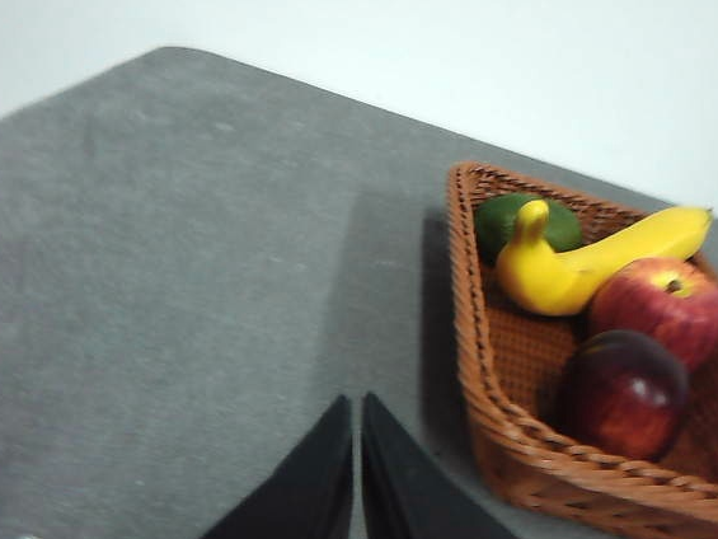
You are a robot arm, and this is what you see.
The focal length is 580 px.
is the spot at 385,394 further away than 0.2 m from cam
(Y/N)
Y
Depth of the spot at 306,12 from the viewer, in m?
0.655 m
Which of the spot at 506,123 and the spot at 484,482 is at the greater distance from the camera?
the spot at 506,123
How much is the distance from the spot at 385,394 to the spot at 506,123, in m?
0.494 m
